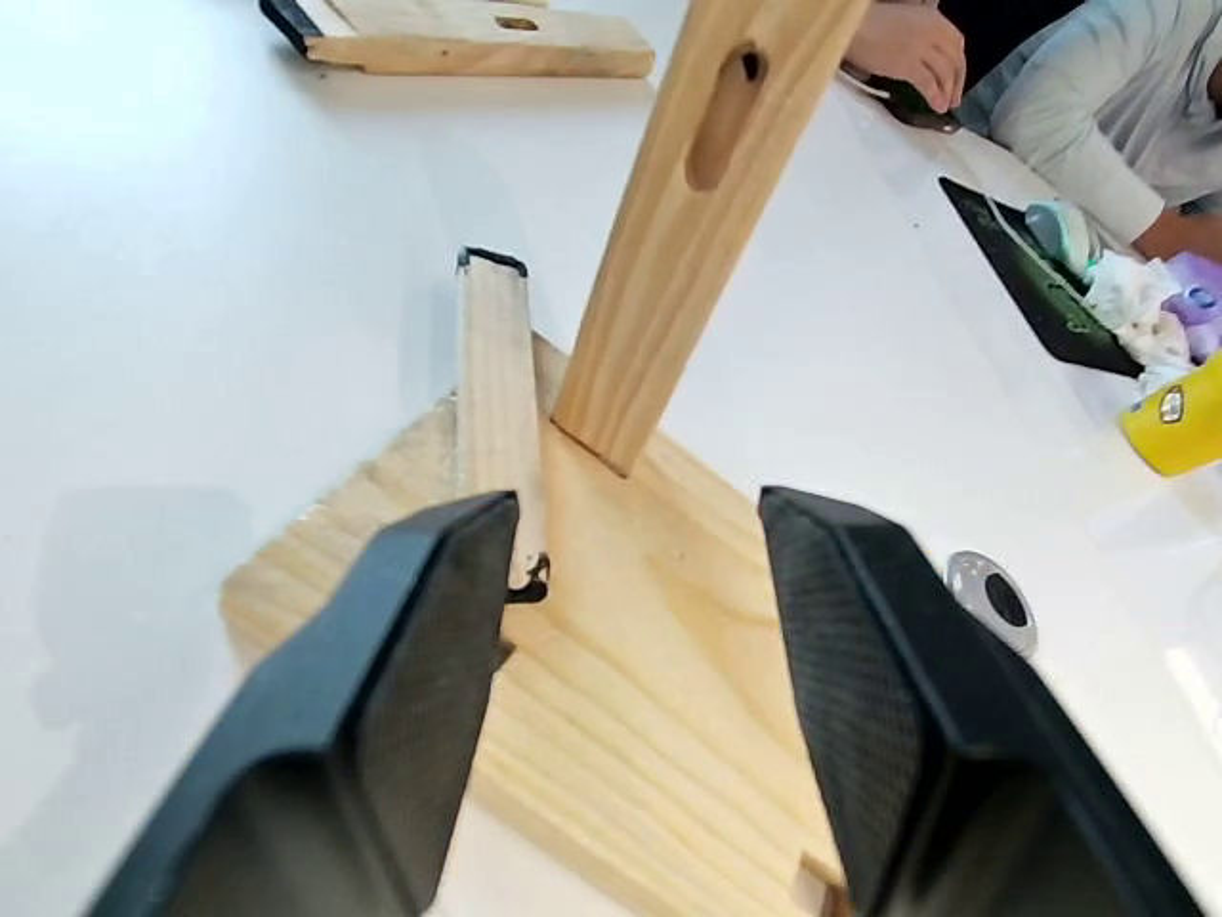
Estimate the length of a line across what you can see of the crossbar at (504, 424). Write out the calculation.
True size ≈ 2.7 cm
Edge pixels: (456, 428), (540, 422)
Apparent size = √((540 − 456)² + (428 − 422)²) = 84 px
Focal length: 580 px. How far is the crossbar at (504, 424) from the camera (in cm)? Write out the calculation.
Distance = focal length × true size ÷ apparent size = 580 × 2.7 ÷ 84 = 18.6 cm
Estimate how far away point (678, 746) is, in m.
0.17
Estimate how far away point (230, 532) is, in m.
0.16
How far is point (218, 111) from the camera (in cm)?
23.1
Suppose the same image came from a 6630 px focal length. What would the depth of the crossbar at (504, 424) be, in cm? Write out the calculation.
Distance = focal length × true size ÷ apparent size = 6630 × 2.7 ÷ 84 = 213.1 cm
